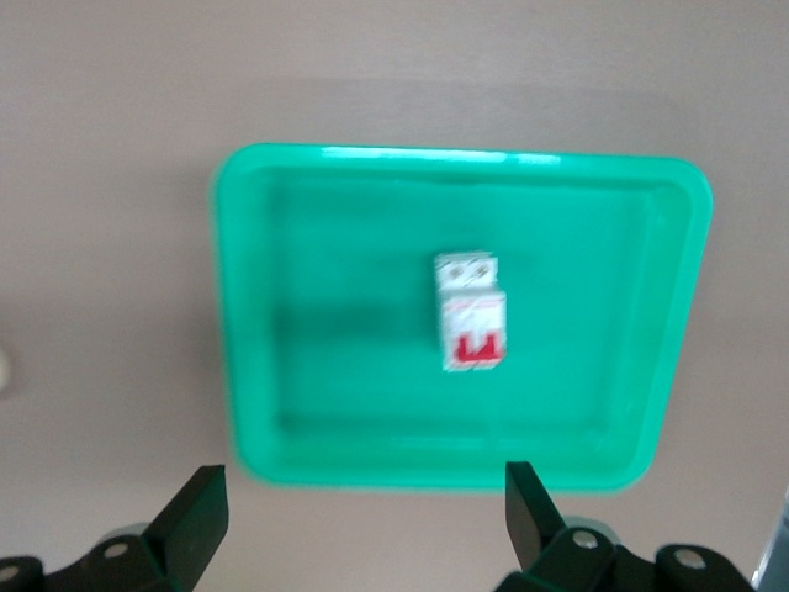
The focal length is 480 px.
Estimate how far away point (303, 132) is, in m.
0.327
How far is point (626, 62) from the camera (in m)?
0.314
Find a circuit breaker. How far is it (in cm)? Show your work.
Pixel: (467, 313)
Edges: (468, 253), (477, 369)
Size in pixels = √((477 − 468)² + (369 − 253)²) = 116 px
True size ≈ 7.7 cm
Distance from the camera = focal length × true size / size in pixels = 480 × 7.7 / 116 = 31.9 cm
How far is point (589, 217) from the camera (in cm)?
34.5
